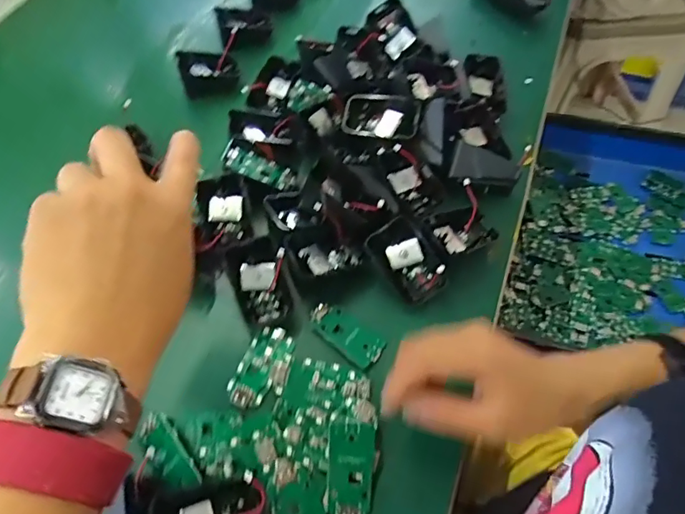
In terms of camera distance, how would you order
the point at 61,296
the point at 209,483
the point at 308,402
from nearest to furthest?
the point at 61,296, the point at 209,483, the point at 308,402

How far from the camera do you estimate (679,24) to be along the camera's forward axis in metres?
1.107

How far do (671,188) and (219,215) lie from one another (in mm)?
815

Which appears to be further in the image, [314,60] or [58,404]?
[314,60]

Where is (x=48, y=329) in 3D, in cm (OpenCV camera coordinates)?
(-11.7, 2.9, 19.5)

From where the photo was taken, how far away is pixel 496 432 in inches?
11.68

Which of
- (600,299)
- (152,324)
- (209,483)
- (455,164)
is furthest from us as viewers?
(600,299)

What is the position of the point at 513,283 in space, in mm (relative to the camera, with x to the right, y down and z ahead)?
(269, 41, 773)

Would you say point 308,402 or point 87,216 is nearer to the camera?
point 87,216

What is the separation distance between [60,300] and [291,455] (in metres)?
0.199

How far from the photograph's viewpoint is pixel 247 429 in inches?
13.76

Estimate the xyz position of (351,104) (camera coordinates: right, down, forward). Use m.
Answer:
(0.009, -0.153, 0.489)

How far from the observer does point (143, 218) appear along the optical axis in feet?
0.727

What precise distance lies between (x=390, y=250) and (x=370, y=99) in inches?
6.23

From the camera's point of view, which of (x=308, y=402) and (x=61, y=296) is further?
(x=308, y=402)

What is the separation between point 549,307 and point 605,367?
0.431 metres

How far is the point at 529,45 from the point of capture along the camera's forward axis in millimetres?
696

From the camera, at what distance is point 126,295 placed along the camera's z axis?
21.2 centimetres

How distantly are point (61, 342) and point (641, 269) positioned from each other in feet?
2.758

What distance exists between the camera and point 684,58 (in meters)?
1.201

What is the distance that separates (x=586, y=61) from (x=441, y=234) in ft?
3.033

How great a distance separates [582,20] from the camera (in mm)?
1043

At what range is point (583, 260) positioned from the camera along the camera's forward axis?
0.791 metres
